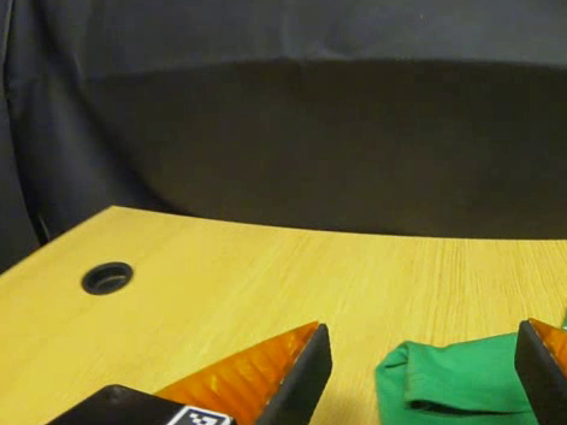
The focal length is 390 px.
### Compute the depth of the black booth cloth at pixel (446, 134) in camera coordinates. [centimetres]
I'd say 28.7cm.

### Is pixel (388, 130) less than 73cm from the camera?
yes

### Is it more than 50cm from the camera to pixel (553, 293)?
no

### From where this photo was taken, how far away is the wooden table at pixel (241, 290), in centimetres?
Roughly 31.0cm.

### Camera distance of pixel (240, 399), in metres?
Looks like 0.102m.

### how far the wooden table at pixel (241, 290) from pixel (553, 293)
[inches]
Around 9.7in.

